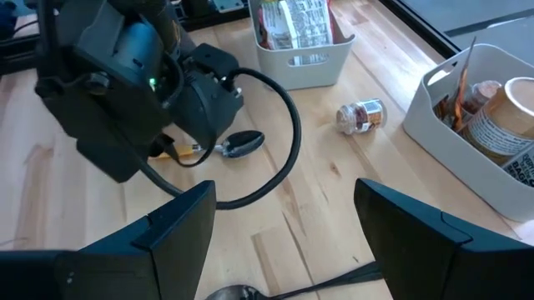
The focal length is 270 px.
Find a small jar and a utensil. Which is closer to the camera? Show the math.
Small jar: at (360, 116), depth ≈ 35.0 cm
Utensil: at (368, 273), depth ≈ 27.8 cm
Comparison: 27.8 < 35.0
Closer to the camera: utensil
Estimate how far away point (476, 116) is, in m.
0.290
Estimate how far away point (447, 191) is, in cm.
32.6
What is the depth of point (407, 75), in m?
0.438
